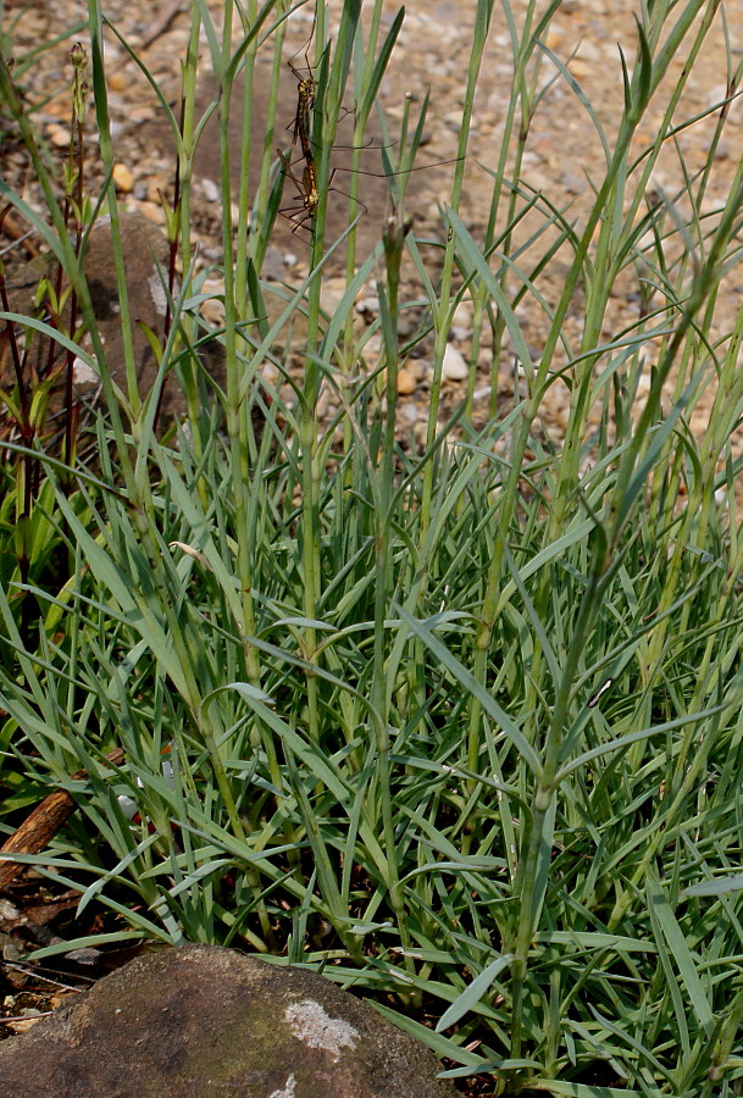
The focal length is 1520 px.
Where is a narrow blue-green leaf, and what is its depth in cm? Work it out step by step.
Pixel: (476, 691)
Endpoints: (400, 606), (541, 772)
Size in the image = sqrt((541 - 400)^2 + (772 - 606)^2) = 218 px
Real size ≈ 3.9 cm
Depth = focal length * real size / size in the image = 1520 * 3.9 / 218 = 27.2 cm
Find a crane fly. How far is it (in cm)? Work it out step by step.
Pixel: (308, 153)
Endpoints: (295, 55), (312, 216)
Size in the image = sqrt((312 - 295)^2 + (216 - 55)^2) = 162 px
Real size ≈ 3.4 cm
Depth = focal length * real size / size in the image = 1520 * 3.4 / 162 = 31.9 cm
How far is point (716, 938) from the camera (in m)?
0.325
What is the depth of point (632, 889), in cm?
33.9
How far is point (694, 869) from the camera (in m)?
0.342
